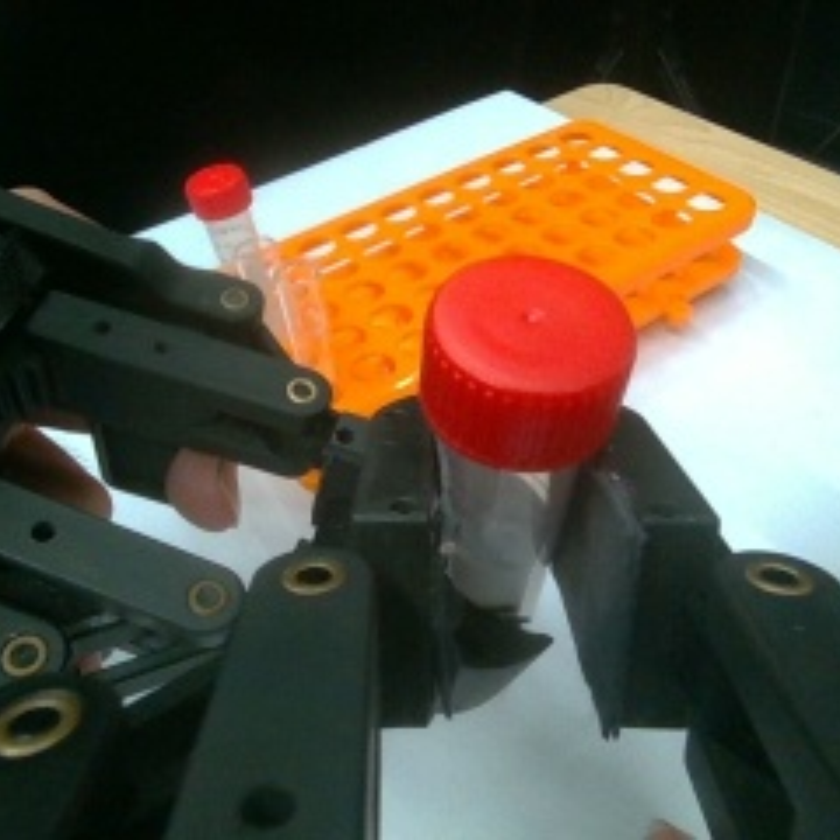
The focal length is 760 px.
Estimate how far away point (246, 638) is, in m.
0.06
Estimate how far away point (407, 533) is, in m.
0.07
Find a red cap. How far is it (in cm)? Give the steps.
Location: (526, 341)
Opposite edges: (494, 466), (552, 261)
Apparent size = sqrt((552 - 494)^2 + (466 - 261)^2) = 213 px
Physical size ≈ 1.9 cm
Distance = focal length * physical size / apparent size = 760 * 1.9 / 213 = 6.8 cm
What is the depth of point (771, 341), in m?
0.35
